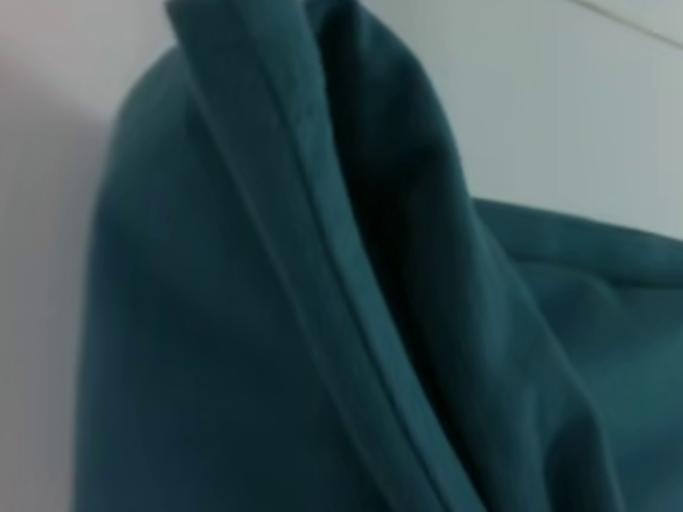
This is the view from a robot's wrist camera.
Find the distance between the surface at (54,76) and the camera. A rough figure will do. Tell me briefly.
The surface at (54,76) appears at a camera distance of 0.28m.
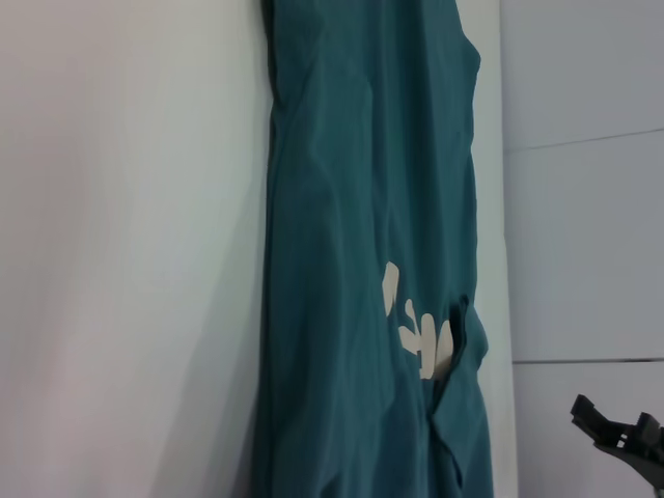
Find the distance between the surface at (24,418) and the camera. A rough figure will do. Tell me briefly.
The surface at (24,418) appears at a camera distance of 0.14m.
